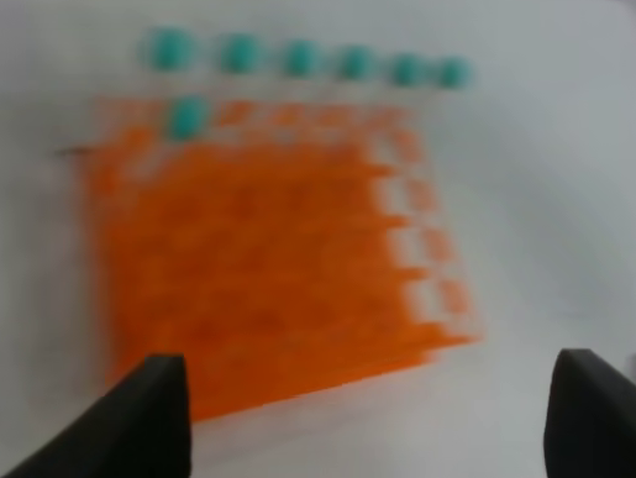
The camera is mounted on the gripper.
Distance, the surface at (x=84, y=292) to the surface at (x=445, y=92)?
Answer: 31.0 centimetres
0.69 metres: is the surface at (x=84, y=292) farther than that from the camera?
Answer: No
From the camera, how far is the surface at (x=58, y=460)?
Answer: 8.5 centimetres
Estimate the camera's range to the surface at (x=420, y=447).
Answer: 38.7 centimetres
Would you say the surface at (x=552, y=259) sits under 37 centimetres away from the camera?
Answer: No
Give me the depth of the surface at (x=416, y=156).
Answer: 49.4 centimetres
